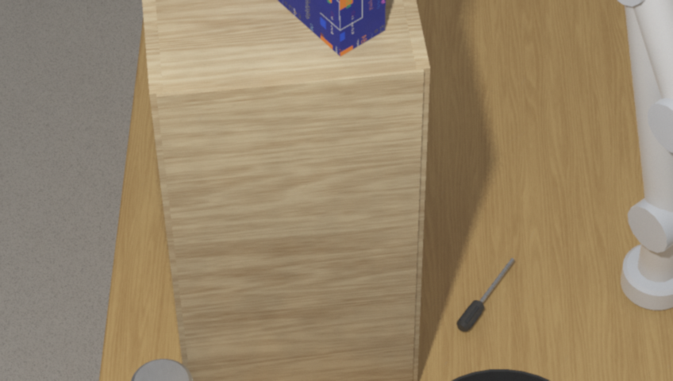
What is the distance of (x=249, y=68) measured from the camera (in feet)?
5.79

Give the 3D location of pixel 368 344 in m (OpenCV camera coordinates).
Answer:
(0.035, 0.166, 2.080)

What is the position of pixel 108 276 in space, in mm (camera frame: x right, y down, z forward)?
(-363, 137, 3073)

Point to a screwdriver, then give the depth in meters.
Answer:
[478, 305], 2.217 meters

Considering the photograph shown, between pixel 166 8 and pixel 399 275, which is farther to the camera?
pixel 399 275

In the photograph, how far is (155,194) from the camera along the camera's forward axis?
2.35 meters

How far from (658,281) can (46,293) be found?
118.2cm

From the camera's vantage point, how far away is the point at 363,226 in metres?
1.92

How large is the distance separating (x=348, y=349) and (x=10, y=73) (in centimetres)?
145.4

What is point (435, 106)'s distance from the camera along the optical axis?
8.000ft

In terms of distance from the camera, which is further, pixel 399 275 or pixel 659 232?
pixel 659 232

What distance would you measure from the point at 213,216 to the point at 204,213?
11 mm

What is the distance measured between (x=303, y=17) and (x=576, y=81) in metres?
0.75

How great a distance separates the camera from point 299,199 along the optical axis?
1879 millimetres

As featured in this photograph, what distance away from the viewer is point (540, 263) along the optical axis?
227.6 centimetres

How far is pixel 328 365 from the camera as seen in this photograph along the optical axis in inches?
82.71

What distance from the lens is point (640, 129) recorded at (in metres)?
2.07

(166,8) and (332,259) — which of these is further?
(332,259)
